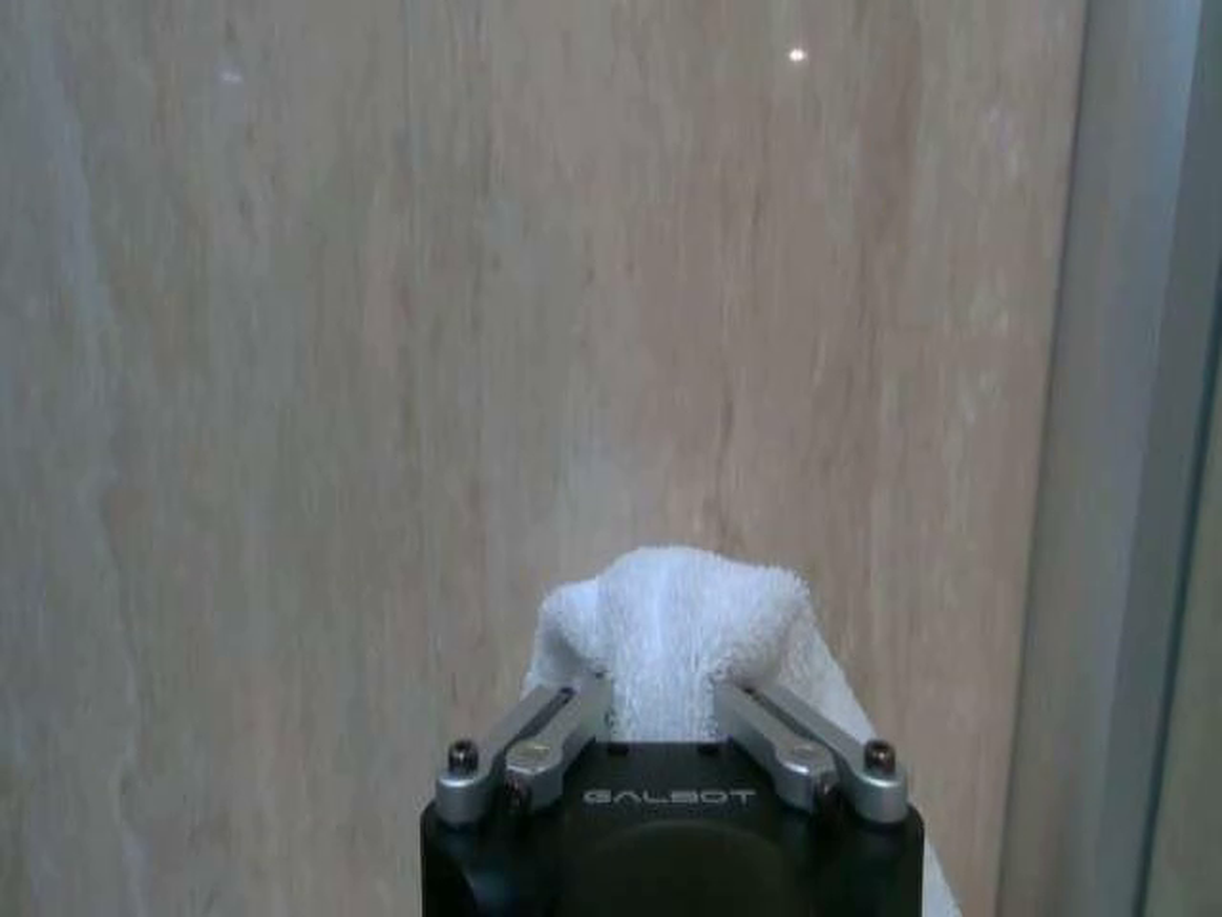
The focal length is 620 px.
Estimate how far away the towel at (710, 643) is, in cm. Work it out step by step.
True size ≈ 8.6 cm
Edge pixels: (535, 643), (823, 643)
Size in the image = 823 - 535 = 288 px
Distance = focal length * true size / size in the image = 620 * 8.6 / 288 = 18.5 cm
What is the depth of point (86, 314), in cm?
19.3
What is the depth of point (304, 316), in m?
0.203
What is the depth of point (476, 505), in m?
0.218
